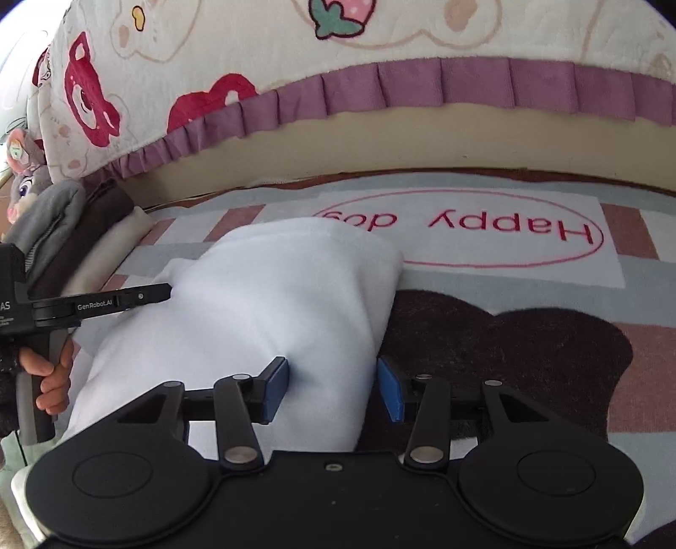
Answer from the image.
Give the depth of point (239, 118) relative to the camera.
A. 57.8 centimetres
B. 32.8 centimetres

B

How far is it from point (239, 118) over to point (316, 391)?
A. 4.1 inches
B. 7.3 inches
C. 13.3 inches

C

